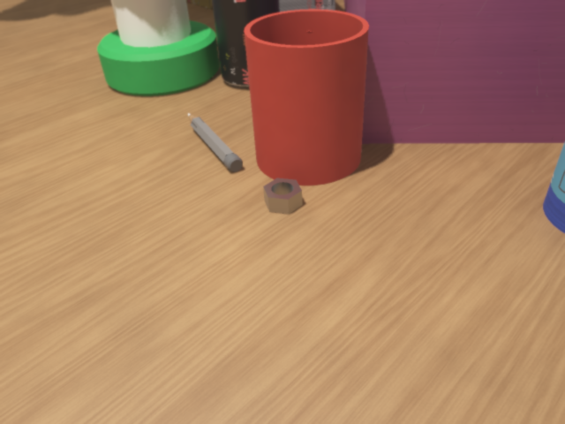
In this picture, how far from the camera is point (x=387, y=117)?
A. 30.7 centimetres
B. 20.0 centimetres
A.

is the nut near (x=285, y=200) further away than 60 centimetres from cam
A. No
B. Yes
A.

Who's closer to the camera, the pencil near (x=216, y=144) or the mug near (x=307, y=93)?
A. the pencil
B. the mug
B.

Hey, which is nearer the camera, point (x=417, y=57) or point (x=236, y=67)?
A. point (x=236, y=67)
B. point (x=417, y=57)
B.

